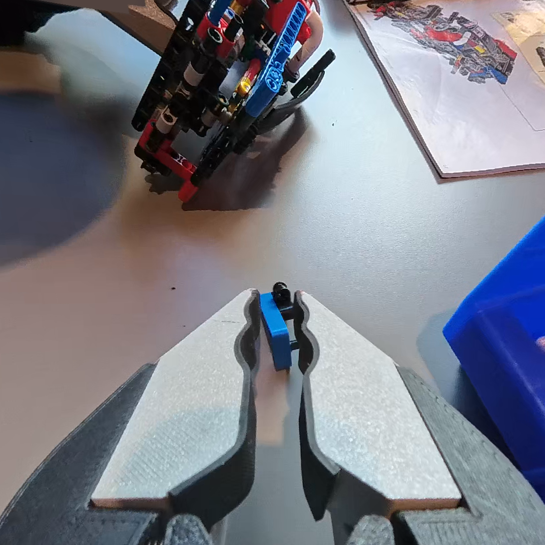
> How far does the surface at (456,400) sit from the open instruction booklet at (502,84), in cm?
About 27.9 cm apart.
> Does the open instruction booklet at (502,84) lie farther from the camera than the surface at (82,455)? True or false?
true
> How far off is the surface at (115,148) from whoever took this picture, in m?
Around 0.273 m.
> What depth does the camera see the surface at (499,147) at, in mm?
It's roughly 273 mm from the lens.
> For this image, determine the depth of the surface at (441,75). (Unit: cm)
32.5 cm.
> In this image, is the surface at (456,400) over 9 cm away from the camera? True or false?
true
